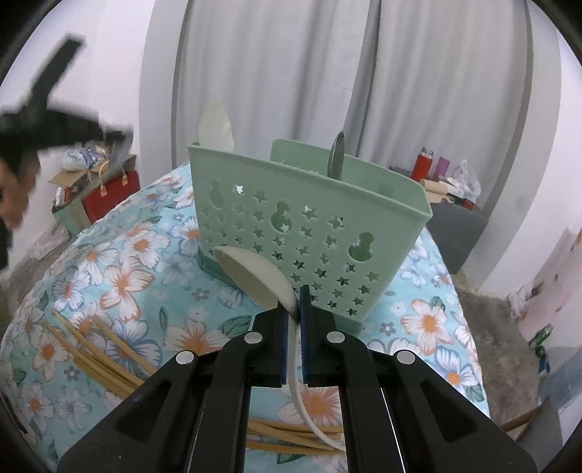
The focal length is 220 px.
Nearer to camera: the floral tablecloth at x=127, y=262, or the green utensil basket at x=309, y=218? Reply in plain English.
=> The green utensil basket is nearer the lens.
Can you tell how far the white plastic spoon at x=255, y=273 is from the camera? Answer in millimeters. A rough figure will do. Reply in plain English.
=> I'd estimate 102 millimeters.
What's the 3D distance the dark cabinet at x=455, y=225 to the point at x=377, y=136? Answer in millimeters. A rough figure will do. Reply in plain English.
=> Approximately 572 millimeters.
